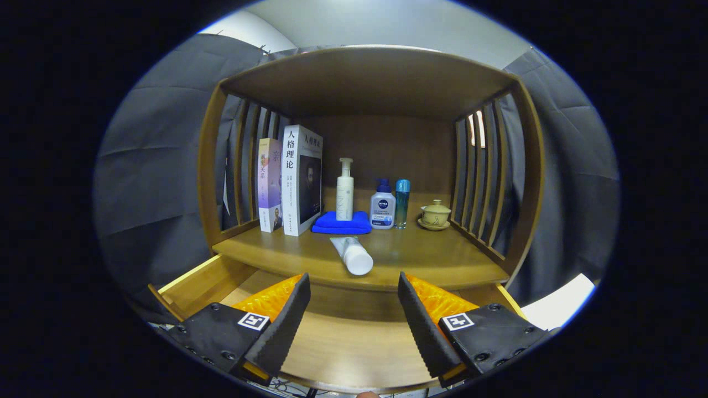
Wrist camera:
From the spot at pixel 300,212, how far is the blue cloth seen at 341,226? 3.8 in
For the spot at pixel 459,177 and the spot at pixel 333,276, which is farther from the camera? the spot at pixel 459,177
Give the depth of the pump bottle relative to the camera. 17.5 in
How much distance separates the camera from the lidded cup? 16.4 in
